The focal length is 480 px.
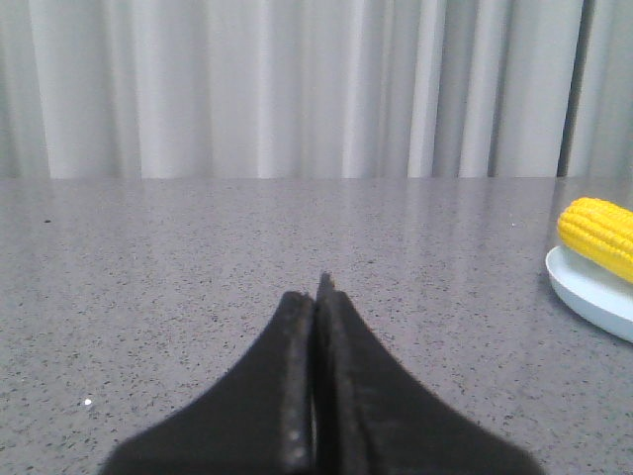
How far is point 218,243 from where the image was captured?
475 millimetres

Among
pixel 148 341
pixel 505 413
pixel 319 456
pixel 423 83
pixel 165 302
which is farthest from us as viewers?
pixel 423 83

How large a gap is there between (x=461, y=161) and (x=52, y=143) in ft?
2.036

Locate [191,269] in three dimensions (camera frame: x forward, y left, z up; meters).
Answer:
(0.416, 0.108, -0.046)

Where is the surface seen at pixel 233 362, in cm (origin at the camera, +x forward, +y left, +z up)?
(28.7, 4.9, -8.7)

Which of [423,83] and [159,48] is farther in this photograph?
[423,83]

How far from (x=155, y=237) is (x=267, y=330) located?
16.62 inches

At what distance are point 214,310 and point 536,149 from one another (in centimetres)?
63.3

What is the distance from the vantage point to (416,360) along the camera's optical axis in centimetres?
29.3

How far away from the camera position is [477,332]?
325 millimetres

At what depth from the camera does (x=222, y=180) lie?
741 millimetres

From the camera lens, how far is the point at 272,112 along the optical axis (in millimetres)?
717

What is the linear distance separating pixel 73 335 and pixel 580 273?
0.390 meters

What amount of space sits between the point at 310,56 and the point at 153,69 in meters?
0.223

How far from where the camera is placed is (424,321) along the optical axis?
338mm

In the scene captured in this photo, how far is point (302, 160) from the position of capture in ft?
2.490

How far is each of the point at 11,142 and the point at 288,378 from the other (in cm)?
80.4

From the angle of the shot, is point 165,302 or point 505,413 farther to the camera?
point 165,302

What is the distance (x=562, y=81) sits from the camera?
74.9 cm

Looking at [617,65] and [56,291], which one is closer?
[56,291]

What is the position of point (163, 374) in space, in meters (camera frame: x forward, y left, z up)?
(0.277, 0.087, -0.090)

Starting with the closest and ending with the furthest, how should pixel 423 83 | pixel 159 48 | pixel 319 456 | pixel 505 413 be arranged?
pixel 319 456 → pixel 505 413 → pixel 159 48 → pixel 423 83

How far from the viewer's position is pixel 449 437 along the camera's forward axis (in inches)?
2.49
